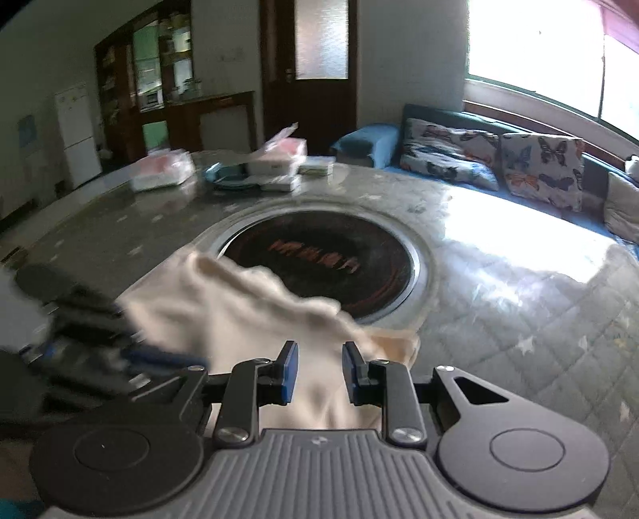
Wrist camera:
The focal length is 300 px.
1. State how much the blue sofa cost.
Can't tell from the photo.
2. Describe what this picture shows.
A gripper faces a cream cloth lying on a shiny grey table with a dark round panel in it, in a room with a blue sofa, patterned cushions, a wooden door and a bright window.
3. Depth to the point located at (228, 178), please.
53.7 centimetres
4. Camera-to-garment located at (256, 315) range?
24.8 centimetres
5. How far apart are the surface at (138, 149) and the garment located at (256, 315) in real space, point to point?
429.2 centimetres
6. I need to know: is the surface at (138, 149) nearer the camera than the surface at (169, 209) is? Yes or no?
No
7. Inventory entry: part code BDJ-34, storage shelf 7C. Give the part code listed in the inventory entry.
The part code is BDJ-34.
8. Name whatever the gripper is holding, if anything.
Nothing; its jaws are open.
